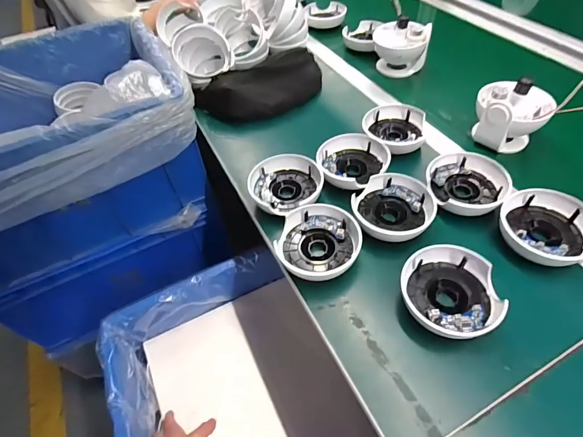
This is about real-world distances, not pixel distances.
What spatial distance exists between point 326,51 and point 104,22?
0.522 m

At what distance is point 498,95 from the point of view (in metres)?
0.570

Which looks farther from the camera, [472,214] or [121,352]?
[121,352]

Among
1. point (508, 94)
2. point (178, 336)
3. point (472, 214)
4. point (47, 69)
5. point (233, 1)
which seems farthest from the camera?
point (233, 1)

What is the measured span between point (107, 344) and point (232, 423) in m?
0.269

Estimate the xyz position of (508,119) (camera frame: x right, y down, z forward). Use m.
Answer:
(0.347, -0.157, 0.557)

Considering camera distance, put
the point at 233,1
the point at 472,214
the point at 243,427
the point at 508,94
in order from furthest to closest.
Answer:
the point at 233,1 > the point at 243,427 > the point at 508,94 > the point at 472,214

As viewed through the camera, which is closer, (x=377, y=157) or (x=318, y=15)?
(x=377, y=157)

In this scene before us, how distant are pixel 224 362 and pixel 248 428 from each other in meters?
0.127

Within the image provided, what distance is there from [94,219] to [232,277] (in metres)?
0.299

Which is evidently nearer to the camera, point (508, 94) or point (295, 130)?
point (508, 94)

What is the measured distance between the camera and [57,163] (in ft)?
1.921

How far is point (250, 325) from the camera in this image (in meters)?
0.745

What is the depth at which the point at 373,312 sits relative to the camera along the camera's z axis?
49.7cm

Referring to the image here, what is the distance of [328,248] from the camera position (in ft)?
1.645

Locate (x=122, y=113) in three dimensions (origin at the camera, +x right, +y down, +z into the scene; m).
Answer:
(-0.279, -0.174, 0.587)

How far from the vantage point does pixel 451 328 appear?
0.405 meters

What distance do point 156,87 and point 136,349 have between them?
0.481 meters

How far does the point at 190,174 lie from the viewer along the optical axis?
75.2 cm

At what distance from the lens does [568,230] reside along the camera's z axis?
0.485 meters

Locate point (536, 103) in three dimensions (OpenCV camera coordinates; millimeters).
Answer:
(407, -190, 578)

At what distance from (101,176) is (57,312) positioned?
389mm

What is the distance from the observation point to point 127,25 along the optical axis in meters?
0.819
